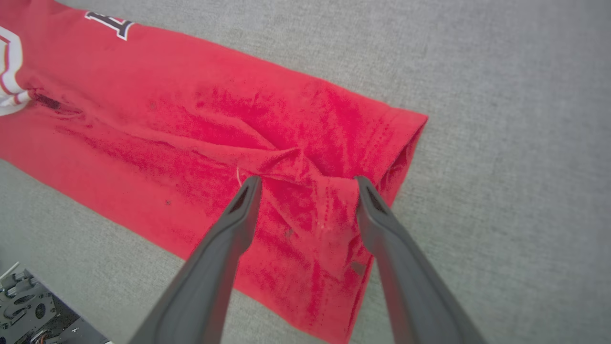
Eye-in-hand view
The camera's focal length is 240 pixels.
Prompt: Straight-line distance, point (509,59) to point (170,161)?
1: 8.8 inches 2: 26.4 inches 3: 15.3 inches
Response: 1

Prompt: Estimate depth: point (326,132).
1: 10.4 inches 2: 5.2 inches
Response: 2

Prompt: Does the camera see point (283,71) from a shorter distance than point (247,16)?
1: Yes 2: No
Response: 1

Prompt: Tell me the distance from the camera to point (548,110).
1: 5.0 inches 2: 10.0 inches
Response: 1

Prompt: How far is point (326,132) located from point (548,110)?
1: 5.0 inches 2: 11.0 inches 3: 24.1 inches 4: 2.3 inches
Response: 1

Prompt: Which one is closer up, point (509,59) or point (57,323)?
1: point (57,323) 2: point (509,59)
Response: 2

Prompt: i need the depth for point (170,161)
1: 10.4 inches 2: 17.8 inches 3: 6.1 inches
Response: 3

